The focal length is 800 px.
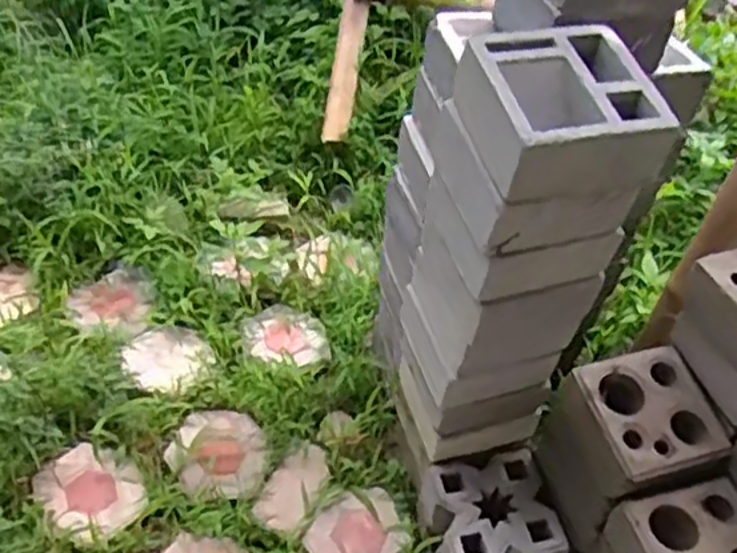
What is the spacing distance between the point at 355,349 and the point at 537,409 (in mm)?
496

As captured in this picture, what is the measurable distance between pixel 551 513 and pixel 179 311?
0.878 metres

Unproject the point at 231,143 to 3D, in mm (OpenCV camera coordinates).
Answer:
(-347, -337, 2028)

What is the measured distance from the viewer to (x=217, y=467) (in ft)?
5.051

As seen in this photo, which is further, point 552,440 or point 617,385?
point 552,440

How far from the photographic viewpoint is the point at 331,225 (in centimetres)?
205.9

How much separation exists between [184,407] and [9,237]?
55.7cm

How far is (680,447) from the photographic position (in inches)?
48.31

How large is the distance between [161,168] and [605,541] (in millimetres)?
1265

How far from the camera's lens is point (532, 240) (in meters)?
1.017

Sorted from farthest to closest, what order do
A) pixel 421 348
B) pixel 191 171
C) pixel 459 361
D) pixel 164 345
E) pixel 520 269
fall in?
pixel 191 171
pixel 164 345
pixel 421 348
pixel 459 361
pixel 520 269

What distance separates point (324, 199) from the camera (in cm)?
208.5

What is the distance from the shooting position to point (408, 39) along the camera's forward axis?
2.212 m

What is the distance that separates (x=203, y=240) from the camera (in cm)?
182.4

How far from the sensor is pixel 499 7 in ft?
4.110

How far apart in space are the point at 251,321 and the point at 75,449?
1.484 feet

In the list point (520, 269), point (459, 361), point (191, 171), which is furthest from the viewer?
point (191, 171)

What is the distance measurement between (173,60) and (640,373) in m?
1.467

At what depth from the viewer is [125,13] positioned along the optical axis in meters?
2.158

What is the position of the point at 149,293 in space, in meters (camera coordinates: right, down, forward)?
(-0.486, 0.039, 1.780)

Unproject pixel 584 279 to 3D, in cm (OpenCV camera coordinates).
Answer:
(30.3, 0.4, 112.0)

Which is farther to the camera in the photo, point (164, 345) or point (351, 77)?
point (351, 77)

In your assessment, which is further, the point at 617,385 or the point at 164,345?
the point at 164,345
